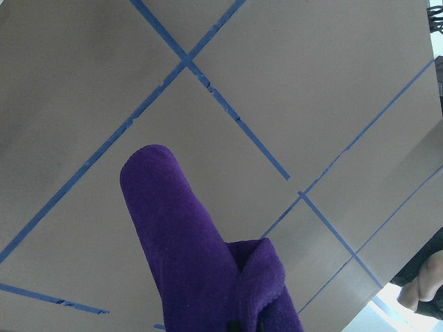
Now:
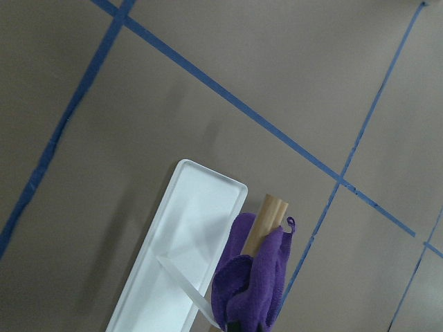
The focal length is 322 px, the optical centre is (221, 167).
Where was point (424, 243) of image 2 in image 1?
[299, 193]
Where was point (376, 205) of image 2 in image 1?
[238, 119]
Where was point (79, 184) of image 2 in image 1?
out of view
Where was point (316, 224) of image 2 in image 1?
[139, 105]
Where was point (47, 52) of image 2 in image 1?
out of view
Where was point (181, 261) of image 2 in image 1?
out of view
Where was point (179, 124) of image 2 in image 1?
out of view
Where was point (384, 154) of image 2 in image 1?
[263, 57]
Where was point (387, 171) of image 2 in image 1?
[264, 82]
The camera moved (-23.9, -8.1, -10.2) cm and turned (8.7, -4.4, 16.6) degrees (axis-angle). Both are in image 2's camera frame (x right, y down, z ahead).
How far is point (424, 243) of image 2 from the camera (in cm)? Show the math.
Same point in image 1: (299, 193)
Lens distortion: small
With the camera's turn undone = (299, 193) rotated by (-8.7, 4.4, -16.6) degrees = (339, 215)
Parallax in x = 339 - 424 = -85 px
Pixels from centre = 339 - 221 = 118 px
Depth = (focal length * move right - pixels from centre * move ahead) / parallax = (322 * (-23.9) - 118 * (-10.2)) / (-85) = (-7695.8 - (-1203.6)) / (-85) = -6492.2 / (-85) = 76.4 cm
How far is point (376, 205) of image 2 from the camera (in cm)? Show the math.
Same point in image 1: (238, 119)
Lens distortion: small
With the camera's turn undone = (238, 119) rotated by (-8.7, 4.4, -16.6) degrees = (255, 161)
Parallax in x = 255 - 376 = -121 px
Pixels from centre = 255 - 221 = 34 px
Depth = (focal length * move right - pixels from centre * move ahead) / parallax = (322 * (-23.9) - 34 * (-10.2)) / (-121) = (-7695.8 - (-346.8)) / (-121) = -7349 / (-121) = 60.7 cm
